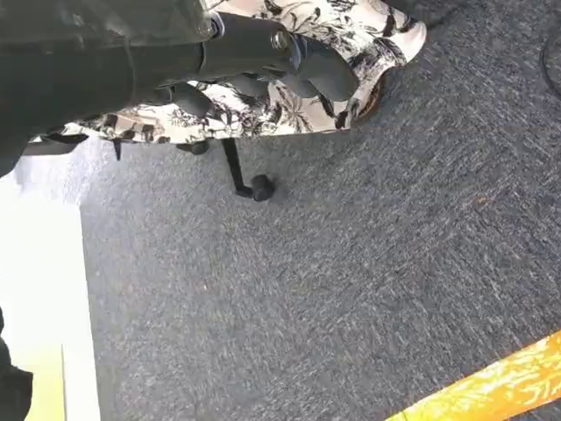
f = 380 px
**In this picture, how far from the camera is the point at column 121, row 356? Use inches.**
Close to 48.2 inches.

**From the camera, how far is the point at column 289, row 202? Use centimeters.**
Estimated at 70.6 centimeters.

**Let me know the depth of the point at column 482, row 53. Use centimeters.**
Its depth is about 47.5 centimeters.

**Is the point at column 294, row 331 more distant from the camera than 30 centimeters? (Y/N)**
Y.

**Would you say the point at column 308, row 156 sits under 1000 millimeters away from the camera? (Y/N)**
Y.

